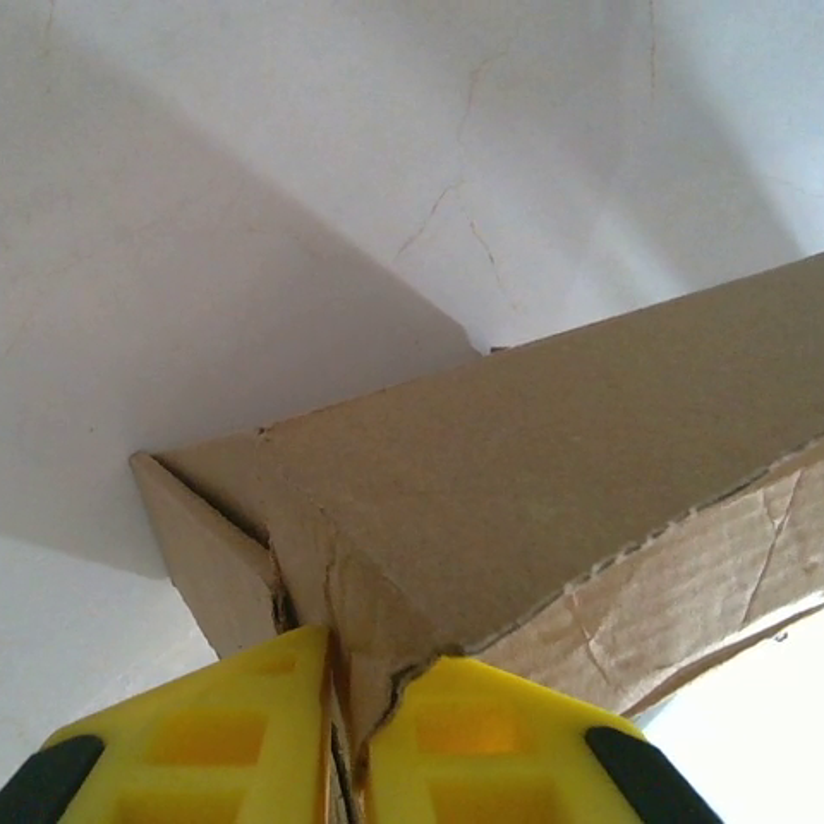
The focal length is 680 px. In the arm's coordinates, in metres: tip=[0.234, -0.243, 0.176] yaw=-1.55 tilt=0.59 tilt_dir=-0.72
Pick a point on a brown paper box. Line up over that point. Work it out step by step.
Brown paper box: at (596, 507)
Spot straight below the gripper: (297, 622)
Offset right in the picture ≈ 0.025 m
Offset up in the picture ≈ 0.022 m
Picture right, in the arm's axes = (cos(yaw), sin(yaw)) = (cos(-1.55), sin(-1.55)) = (0.021, -1.000)
Picture up, in the arm's axes = (-sin(yaw), cos(yaw)) = (1.000, 0.021)
Move = offset right × picture right + offset up × picture up = 0.025 × (0.021, -1.000) + 0.022 × (1.000, 0.021) = (0.023, -0.025) m
Target = tip + move = (0.234, -0.243) + (0.023, -0.025) = (0.257, -0.268) m
Distance to move = √(0.023² + (-0.025)²) = 0.034 m
Lined up before moving (within 0.02 m)? 0.034 ≥ 0.02, so no
